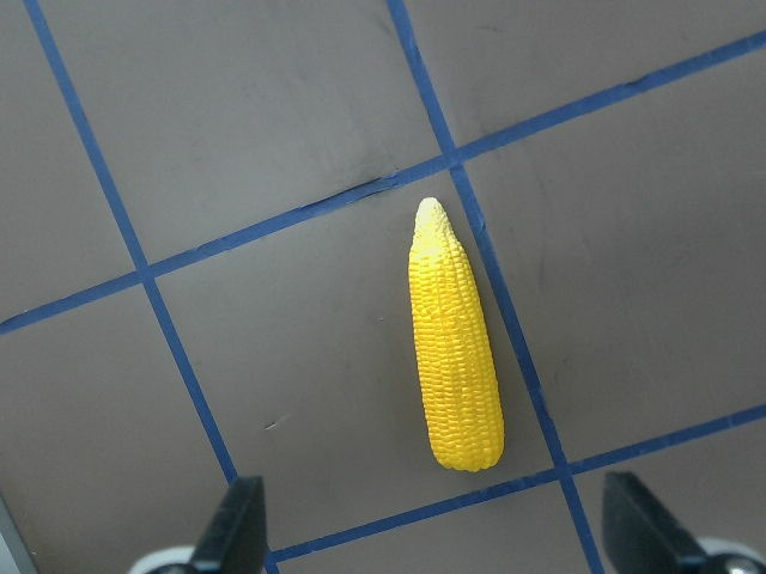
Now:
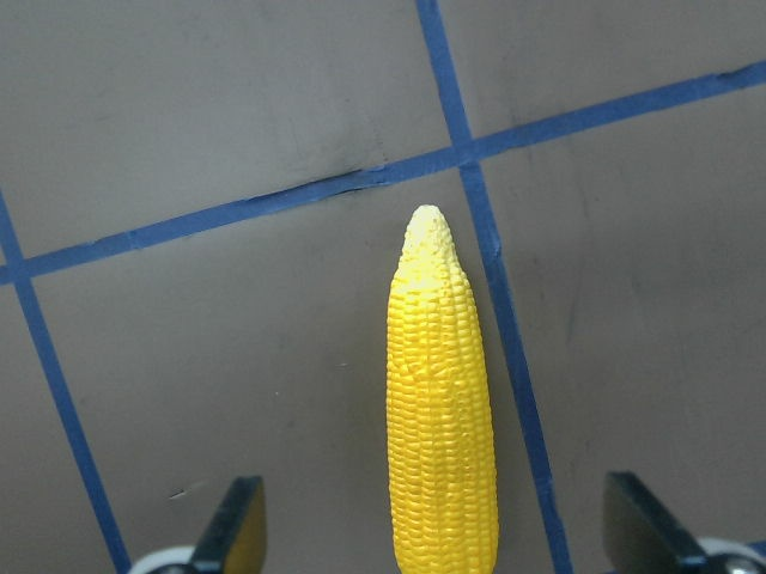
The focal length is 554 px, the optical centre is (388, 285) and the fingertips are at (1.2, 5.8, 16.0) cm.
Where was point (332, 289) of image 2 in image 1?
[366, 264]
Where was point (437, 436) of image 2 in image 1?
[450, 355]
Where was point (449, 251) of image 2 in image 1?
[447, 228]
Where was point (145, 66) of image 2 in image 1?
[223, 121]
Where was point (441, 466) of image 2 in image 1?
[455, 376]
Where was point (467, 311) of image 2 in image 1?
[463, 268]
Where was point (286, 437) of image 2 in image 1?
[345, 376]
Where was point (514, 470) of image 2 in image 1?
[513, 385]
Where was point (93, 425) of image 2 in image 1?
[206, 380]
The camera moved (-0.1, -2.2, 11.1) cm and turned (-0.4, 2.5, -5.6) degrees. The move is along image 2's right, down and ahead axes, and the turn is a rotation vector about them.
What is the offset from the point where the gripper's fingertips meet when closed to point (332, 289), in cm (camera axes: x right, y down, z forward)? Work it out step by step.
Match in image 1: (366, 264)
Lens distortion: small
Without the rotation = (366, 264) rotated by (0.4, -2.5, 5.6) degrees = (344, 257)
Disparity in y = 257 - 289 = -32 px
Pixels from centre = 257 - 285 = -28 px
Depth = (focal length * move down - pixels from centre * move ahead) / disparity = (554 * (-2.2) - (-28) * 11.1) / (-32) = (-1218.8 - (-310.8)) / (-32) = -908 / (-32) = 28.4 cm
Right of the camera = (x - centre x) * depth / focal length = (332 - 388) * 28.4 / 554 = -2.9 cm
Down from the camera = (y - centre y) * depth / focal length = (289 - 285) * 28.4 / 554 = 0.2 cm
From the fingertips = (right, down, depth) - fingertips = (-2.9, 0.2, 28.4) - (1.2, 5.8, 16.0) = (-4.1, -5.6, 12.4) cm
Between the fingers? no
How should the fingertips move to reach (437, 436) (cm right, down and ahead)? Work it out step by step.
Match in image 1: (450, 355)
Lens distortion: small
Without the rotation = (450, 355) rotated by (0.4, -2.5, 5.6) degrees = (419, 355)
Disparity in y = 355 - 436 = -81 px
Pixels from centre = 355 - 285 = 70 px
Depth = (focal length * move down - pixels from centre * move ahead) / disparity = (554 * (-2.2) - 70 * 11.1) / (-81) = (-1218.8 - 777) / (-81) = -1995.8 / (-81) = 24.6 cm
Right of the camera = (x - centre x) * depth / focal length = (437 - 388) * 24.6 / 554 = 2.2 cm
Down from the camera = (y - centre y) * depth / focal length = (436 - 285) * 24.6 / 554 = 6.7 cm
From the fingertips = (right, down, depth) - fingertips = (2.2, 6.7, 24.6) - (1.2, 5.8, 16.0) = (1.0, 0.9, 8.6) cm
Between the fingers? no
